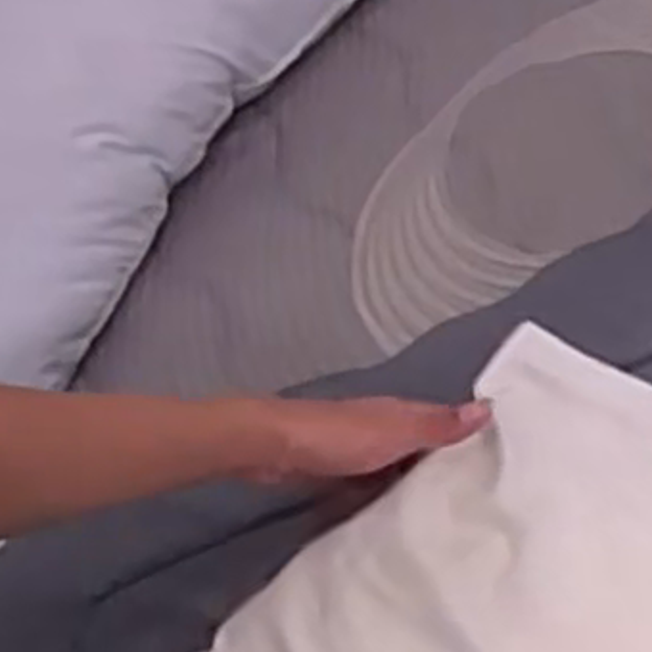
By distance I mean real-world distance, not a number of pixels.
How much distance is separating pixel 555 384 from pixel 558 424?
0.029 meters

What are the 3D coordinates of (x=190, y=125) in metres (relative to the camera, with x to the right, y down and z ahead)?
(-0.115, -0.170, 1.128)

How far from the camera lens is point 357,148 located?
4.029 ft

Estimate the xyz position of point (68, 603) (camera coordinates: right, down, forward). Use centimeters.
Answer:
(-15.2, 16.3, 79.0)

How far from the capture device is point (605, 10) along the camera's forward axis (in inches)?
50.92

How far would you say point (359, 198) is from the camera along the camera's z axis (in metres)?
1.220

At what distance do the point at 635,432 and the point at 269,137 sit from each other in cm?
63.4

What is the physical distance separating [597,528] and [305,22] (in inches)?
25.34

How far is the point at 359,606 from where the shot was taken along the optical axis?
649mm

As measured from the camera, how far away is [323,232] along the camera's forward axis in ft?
3.974

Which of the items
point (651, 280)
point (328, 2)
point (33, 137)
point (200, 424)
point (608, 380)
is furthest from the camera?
point (328, 2)

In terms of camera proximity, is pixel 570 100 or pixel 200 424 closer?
pixel 200 424

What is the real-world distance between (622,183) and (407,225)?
0.201m

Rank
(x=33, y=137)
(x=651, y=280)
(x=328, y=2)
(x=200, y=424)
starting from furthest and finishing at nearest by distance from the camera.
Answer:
(x=328, y=2)
(x=33, y=137)
(x=651, y=280)
(x=200, y=424)

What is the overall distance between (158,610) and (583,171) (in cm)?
62.7

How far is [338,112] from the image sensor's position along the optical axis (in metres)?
1.238

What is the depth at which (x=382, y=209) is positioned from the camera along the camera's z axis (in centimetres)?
121.5

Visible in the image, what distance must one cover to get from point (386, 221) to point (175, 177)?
0.201 meters

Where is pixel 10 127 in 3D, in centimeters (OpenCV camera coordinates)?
(-25.6, -16.1, 107.8)

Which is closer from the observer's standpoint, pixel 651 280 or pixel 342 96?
pixel 651 280

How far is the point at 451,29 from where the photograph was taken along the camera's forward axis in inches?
53.22

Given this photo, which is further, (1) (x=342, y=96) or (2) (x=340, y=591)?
(1) (x=342, y=96)

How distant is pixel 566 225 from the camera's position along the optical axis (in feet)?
3.942
